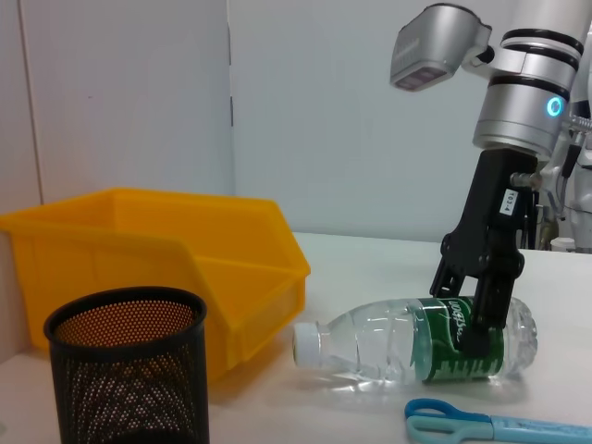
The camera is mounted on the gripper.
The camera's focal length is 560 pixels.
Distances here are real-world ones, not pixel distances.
Question: How far apart, point to point, are point (x=34, y=353) and point (x=43, y=230)?
Answer: 120 mm

Question: How far apart, point to point, are point (x=67, y=271) and point (x=451, y=406)?
Answer: 299 mm

Question: How far apart, point to point, are point (x=162, y=97) and point (x=577, y=216)?
Answer: 1705 mm

Question: Which is at a greater distance from the camera, point (x=577, y=216) or point (x=162, y=97)?
Answer: Point (x=577, y=216)

Question: Point (x=451, y=406) further away than point (x=34, y=353)?
Answer: No

Question: What is the distance between the camera and point (x=43, y=230)?
Answer: 434 mm

Question: Camera distance of point (x=67, y=271)?
Answer: 439 mm

Question: Work out how far point (x=294, y=244) is from the camera's viewpoint.
Answer: 496 mm

